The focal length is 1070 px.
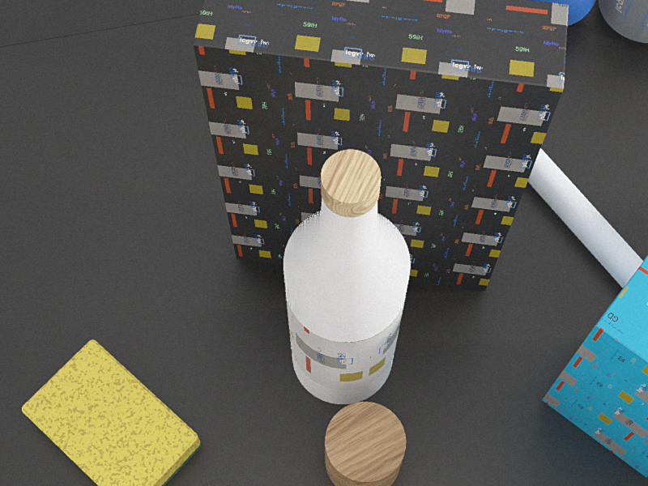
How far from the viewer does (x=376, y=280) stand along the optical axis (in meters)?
0.61

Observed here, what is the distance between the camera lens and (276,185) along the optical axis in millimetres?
710

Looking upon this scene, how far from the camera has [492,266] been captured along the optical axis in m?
0.79

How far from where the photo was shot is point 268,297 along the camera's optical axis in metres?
0.83

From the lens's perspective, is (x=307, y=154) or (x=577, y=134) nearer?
(x=307, y=154)

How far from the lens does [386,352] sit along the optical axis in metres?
0.72

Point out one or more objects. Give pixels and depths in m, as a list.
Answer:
- sponge (111,422): 0.762 m
- bottle (345,285): 0.604 m

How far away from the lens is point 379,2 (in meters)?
0.58

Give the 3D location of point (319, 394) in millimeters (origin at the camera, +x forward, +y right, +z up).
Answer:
(785, -3, -111)

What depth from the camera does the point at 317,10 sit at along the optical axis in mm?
575

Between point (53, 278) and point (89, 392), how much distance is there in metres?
0.11

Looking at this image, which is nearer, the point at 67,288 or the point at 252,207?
the point at 252,207

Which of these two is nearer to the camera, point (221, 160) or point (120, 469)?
point (221, 160)

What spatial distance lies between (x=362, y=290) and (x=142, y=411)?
0.780 feet

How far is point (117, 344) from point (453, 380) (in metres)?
0.26

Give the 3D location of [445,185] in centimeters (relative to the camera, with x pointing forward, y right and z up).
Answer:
(67.5, 7.6, 3.7)

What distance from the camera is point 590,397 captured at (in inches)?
28.71

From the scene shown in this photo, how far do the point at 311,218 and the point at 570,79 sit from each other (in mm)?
374
